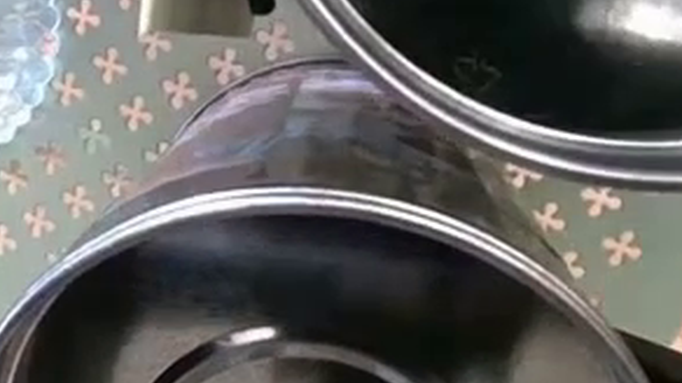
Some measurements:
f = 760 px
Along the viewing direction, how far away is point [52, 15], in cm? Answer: It's roughly 15.6 cm from the lens.
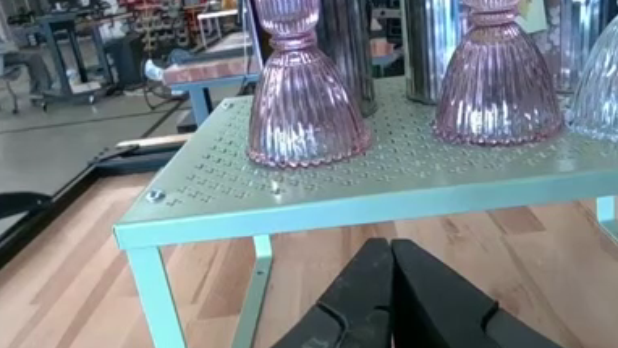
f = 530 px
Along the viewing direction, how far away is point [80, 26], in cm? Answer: It's roughly 381.2 cm from the lens.
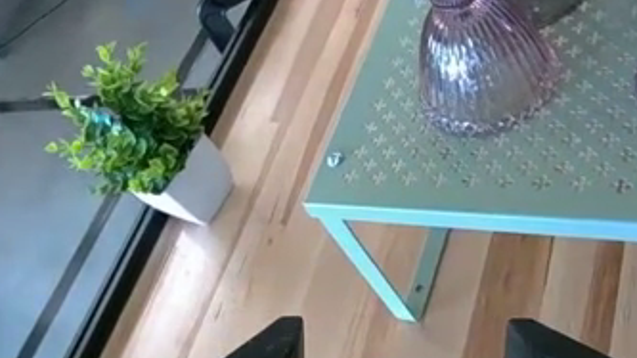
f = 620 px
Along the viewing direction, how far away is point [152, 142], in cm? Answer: It's roughly 52.4 cm from the lens.
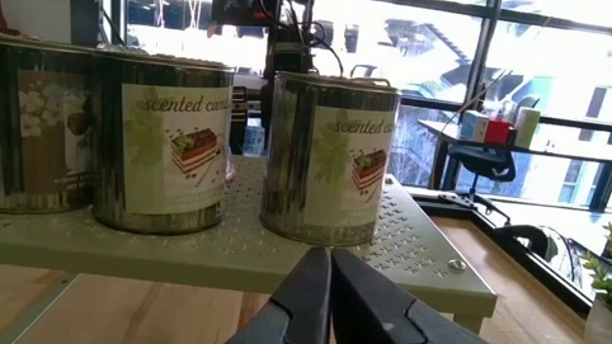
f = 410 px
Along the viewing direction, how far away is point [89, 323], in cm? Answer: It's roughly 36.9 cm from the lens.
